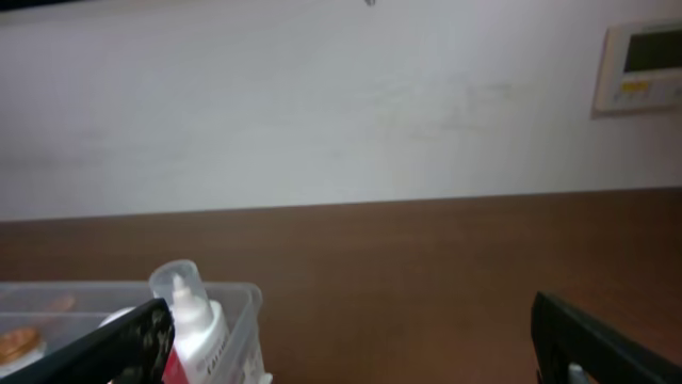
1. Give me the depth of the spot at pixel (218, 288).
0.281 m
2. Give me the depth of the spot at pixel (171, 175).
0.668 m
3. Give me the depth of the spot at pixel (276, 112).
0.601 m
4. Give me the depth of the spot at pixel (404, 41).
0.537 m
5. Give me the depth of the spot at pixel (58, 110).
0.639 m
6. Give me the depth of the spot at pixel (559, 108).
0.551 m
